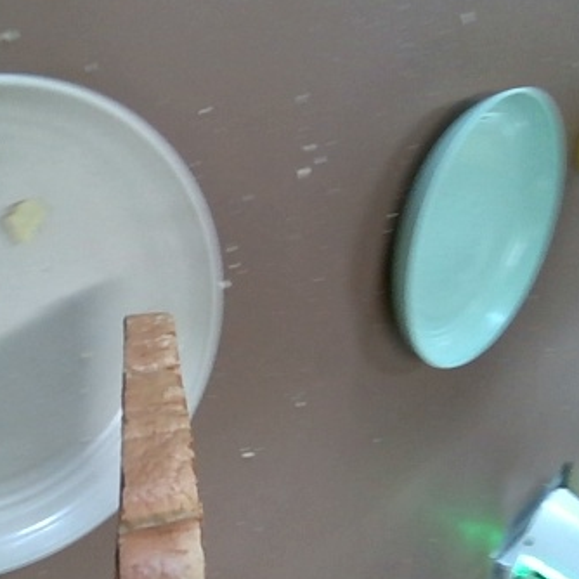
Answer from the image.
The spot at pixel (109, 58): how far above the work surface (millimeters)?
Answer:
0
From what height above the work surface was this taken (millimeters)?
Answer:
250
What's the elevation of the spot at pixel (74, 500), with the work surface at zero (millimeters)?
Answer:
16
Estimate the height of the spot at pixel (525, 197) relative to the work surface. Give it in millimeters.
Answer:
15
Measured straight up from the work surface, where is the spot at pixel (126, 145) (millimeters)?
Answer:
18
